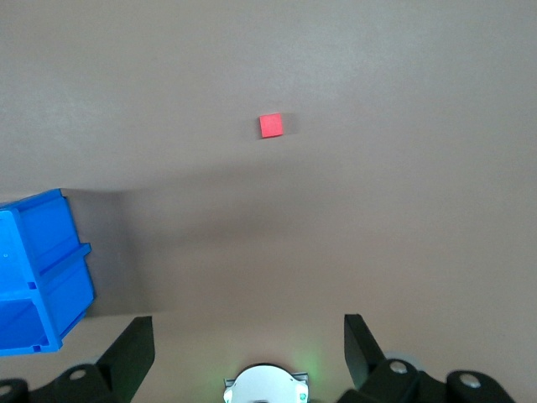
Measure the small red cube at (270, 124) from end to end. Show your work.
True size ≈ 3.6 cm
Opposite edges: (269, 114), (273, 136)
Size in pixels = √((273 − 269)² + (136 − 114)²) = 22 px
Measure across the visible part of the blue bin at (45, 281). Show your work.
True size ≈ 26.9 cm
Opposite edges: (46, 191), (46, 351)
Size in pixels = 351 − 191 = 160 px
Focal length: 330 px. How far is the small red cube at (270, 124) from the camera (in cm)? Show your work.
Depth = focal length × true size / size in pixels = 330 × 3.6 / 22 = 54.0 cm
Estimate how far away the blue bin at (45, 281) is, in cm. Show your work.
Depth = focal length × true size / size in pixels = 330 × 26.9 / 160 = 55.5 cm
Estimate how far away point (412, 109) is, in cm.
55.1
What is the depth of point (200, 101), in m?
0.56
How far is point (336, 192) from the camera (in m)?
0.60
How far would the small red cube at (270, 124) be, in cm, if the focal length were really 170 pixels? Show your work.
Depth = focal length × true size / size in pixels = 170 × 3.6 / 22 = 27.8 cm
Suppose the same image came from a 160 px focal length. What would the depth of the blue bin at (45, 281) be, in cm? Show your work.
Depth = focal length × true size / size in pixels = 160 × 26.9 / 160 = 26.9 cm
